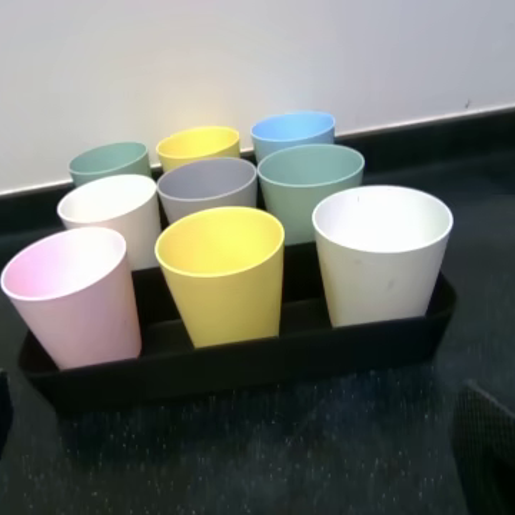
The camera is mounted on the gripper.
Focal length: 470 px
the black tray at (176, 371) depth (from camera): 28 centimeters
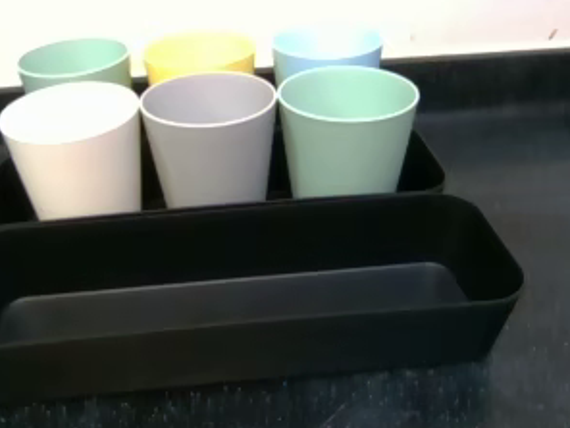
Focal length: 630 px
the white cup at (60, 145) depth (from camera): 32 centimeters
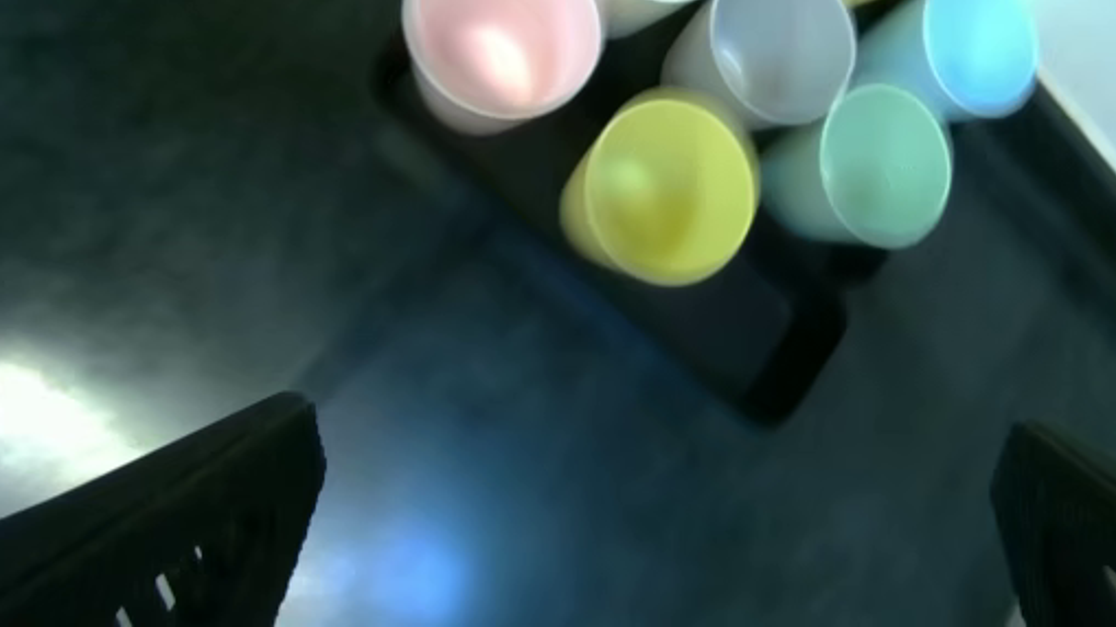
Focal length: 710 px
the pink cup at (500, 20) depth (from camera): 30 centimeters
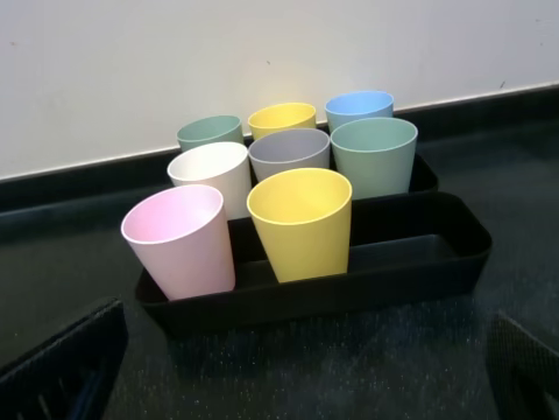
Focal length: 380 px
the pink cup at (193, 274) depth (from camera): 28 centimeters
